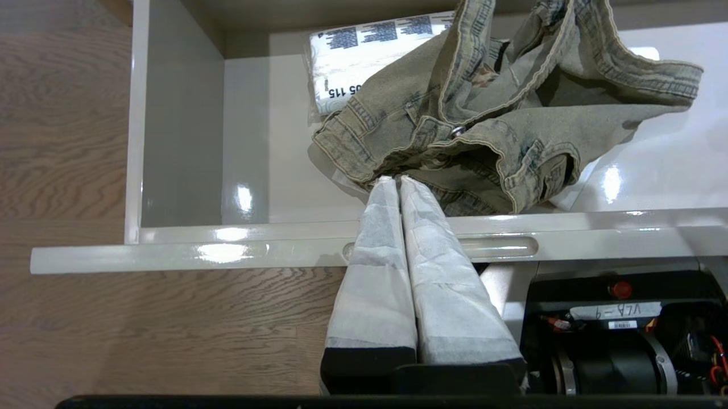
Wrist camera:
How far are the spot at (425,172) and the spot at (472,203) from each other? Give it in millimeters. I get 67 millimeters.
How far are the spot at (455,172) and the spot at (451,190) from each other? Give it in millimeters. I get 29 millimeters.
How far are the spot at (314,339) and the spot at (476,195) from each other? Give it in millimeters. I get 500 millimeters.
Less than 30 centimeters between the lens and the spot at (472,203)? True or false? False
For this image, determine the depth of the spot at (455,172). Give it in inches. It's 15.9 inches away.
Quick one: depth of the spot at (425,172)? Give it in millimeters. It's 402 millimeters away.
